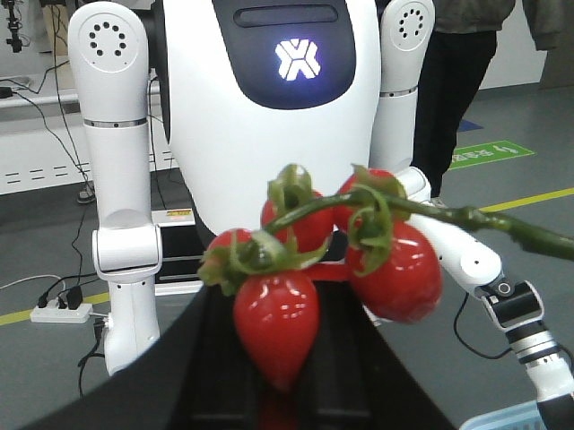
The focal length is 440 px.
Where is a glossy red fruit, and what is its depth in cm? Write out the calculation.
Pixel: (275, 306)
Edges: (276, 273), (276, 389)
Size in the image = 389 - 273 = 116 px
True size ≈ 2.4 cm
Distance = focal length * true size / size in the image = 440 * 2.4 / 116 = 9.1 cm
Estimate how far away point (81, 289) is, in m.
1.951
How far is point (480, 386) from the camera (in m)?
1.439
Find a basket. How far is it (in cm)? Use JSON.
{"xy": [521, 417], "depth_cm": 52.6}
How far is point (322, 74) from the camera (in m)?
0.558
